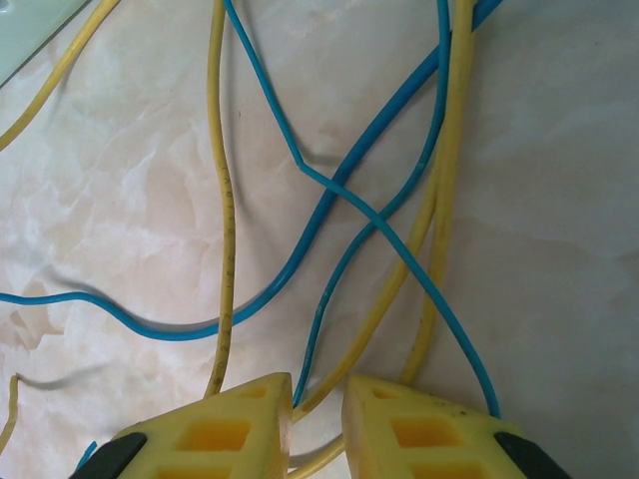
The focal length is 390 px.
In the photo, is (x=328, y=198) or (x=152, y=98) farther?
(x=152, y=98)

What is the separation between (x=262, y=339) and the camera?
107 mm

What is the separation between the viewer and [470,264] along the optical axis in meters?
0.08

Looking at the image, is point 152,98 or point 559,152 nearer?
point 559,152

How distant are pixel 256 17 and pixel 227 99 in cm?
2.1

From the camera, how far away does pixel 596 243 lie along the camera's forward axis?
6.7 centimetres

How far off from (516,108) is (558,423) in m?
0.06

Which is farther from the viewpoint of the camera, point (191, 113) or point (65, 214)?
point (65, 214)

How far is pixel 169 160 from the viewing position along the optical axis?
0.12 m

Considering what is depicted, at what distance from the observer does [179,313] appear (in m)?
0.12

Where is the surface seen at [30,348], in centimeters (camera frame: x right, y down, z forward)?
(-13.2, 4.8, 17.7)

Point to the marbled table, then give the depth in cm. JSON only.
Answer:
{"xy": [559, 200], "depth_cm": 6.9}

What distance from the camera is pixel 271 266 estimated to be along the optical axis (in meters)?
0.10

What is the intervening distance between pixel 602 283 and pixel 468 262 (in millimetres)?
22

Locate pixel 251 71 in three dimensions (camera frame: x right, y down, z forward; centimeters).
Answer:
(-1.7, -4.4, 9.9)

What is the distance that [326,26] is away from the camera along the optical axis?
0.287ft

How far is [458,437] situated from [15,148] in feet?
0.64

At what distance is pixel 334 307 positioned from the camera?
0.310 ft
